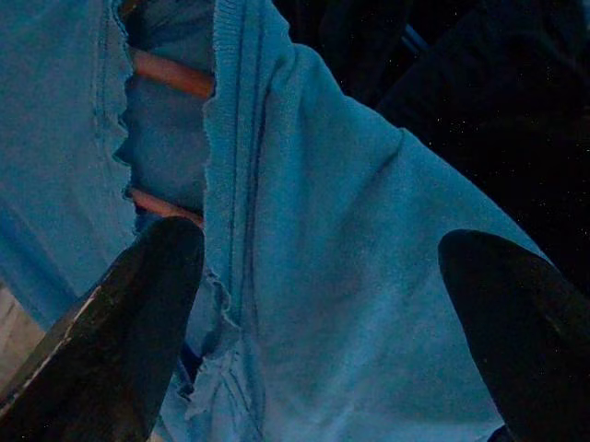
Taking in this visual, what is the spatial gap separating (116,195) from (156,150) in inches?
1.29

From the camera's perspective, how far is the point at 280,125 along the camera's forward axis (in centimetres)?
11.7

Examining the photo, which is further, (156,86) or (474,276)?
(156,86)

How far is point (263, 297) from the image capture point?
15.1 cm

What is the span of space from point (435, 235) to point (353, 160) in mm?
37

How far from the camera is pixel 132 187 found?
0.492 ft

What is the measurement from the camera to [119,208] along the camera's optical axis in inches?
6.30

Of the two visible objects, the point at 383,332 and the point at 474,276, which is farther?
the point at 383,332

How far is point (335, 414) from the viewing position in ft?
0.587

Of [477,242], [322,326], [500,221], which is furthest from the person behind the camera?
[322,326]

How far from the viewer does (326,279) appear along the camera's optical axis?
145 mm

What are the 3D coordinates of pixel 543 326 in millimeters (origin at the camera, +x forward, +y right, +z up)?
(64, 43, -18)

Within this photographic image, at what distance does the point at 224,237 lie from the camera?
0.433 feet

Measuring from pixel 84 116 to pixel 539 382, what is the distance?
168 mm

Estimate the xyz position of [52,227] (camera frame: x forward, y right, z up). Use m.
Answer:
(0.220, -0.146, -0.004)

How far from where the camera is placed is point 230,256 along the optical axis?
5.40 inches

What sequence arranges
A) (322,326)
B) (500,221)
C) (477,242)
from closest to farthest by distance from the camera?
(477,242), (500,221), (322,326)

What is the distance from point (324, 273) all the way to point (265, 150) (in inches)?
2.09

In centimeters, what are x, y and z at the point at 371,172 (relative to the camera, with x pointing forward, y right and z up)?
(12.0, 2.4, 1.6)

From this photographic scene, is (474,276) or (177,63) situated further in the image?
(177,63)

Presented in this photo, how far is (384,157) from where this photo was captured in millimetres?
117
